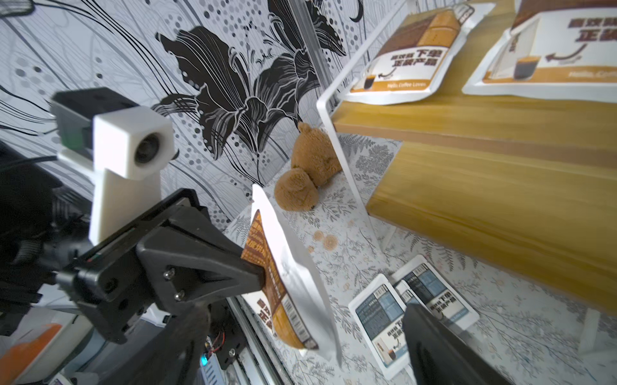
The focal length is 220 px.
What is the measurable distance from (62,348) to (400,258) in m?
0.981

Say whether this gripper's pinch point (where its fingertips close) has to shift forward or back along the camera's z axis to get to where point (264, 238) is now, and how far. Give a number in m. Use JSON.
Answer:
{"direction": "forward", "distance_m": 0.046}

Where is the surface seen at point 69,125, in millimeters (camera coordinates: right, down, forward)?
(-124, -33, 113)

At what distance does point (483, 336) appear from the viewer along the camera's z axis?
1.081 ft

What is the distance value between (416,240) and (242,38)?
0.691 metres

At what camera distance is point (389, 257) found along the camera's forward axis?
455 millimetres

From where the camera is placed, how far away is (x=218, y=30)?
1.949ft

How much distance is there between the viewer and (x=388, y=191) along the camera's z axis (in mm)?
350

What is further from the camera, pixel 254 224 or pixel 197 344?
pixel 254 224

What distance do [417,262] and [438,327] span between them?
394mm

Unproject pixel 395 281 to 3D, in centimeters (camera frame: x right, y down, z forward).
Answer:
(17.4, 16.1, 41.9)

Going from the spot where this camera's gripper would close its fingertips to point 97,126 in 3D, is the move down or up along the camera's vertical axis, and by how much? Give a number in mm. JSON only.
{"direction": "up", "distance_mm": 82}

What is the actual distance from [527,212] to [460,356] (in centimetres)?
28.9

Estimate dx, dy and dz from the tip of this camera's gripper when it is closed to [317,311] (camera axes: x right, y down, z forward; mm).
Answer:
(5, 4, 10)

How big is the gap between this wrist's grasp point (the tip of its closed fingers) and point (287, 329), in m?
0.036

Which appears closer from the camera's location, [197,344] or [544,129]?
[197,344]

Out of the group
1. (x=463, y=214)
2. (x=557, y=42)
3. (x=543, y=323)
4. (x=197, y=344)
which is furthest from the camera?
(x=543, y=323)

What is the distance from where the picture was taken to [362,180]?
603 millimetres

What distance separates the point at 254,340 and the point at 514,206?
524 millimetres

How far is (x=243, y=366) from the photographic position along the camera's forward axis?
46.5 cm

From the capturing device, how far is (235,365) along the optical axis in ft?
1.539

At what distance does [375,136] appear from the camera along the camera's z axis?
200mm

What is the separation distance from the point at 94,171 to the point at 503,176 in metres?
0.417

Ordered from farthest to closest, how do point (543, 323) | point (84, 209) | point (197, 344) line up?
point (543, 323) > point (84, 209) > point (197, 344)

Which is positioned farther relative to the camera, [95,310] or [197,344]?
[95,310]

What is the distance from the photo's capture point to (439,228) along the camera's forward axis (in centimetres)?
28.7

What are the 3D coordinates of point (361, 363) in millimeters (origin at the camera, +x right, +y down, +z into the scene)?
(99, 280, 378)
